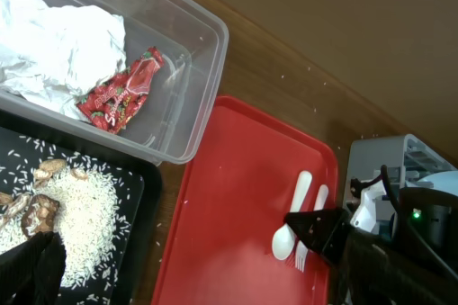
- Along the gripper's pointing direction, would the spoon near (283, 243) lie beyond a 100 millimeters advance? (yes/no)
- yes
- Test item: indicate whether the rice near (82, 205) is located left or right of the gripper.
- left
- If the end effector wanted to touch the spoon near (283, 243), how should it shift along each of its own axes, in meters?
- 0.124 meters right, 0.265 meters down and 0.268 meters forward
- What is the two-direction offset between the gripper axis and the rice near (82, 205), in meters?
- 0.139 meters left and 0.138 meters down
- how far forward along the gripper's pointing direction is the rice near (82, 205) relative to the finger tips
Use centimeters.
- around 19.7 centimeters
